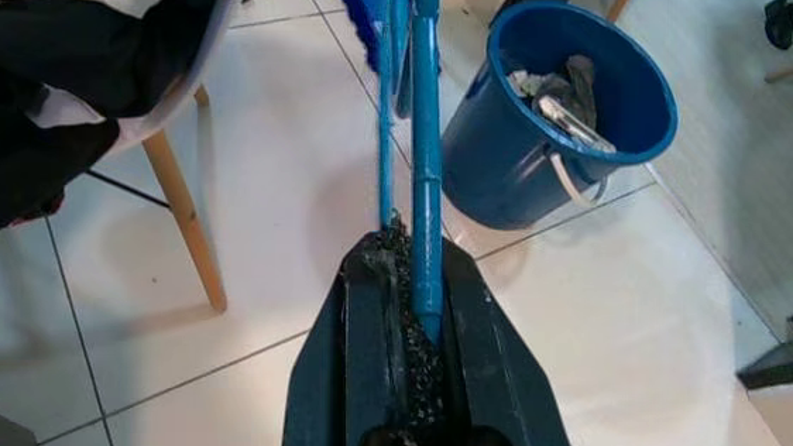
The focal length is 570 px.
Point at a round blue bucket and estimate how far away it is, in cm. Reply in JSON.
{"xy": [512, 167], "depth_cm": 87.5}
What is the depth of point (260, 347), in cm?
82.2
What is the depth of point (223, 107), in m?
0.982
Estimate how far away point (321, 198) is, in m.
0.962
